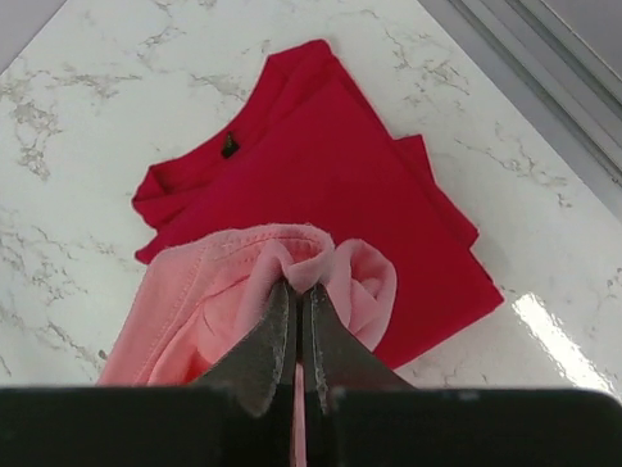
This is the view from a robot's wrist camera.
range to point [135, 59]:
46.5 cm
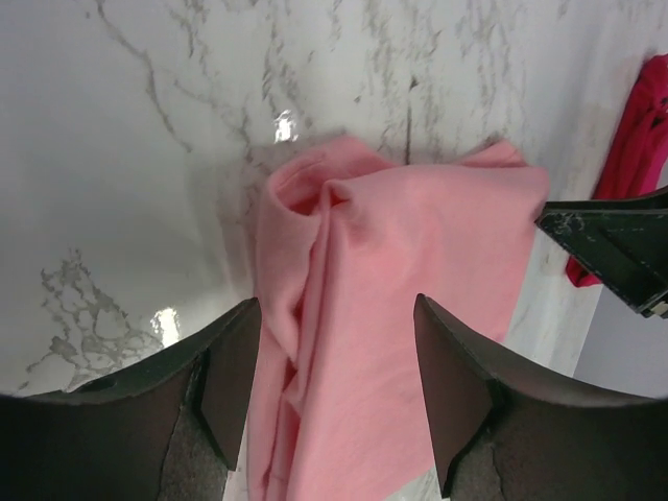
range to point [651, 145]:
40.3 cm
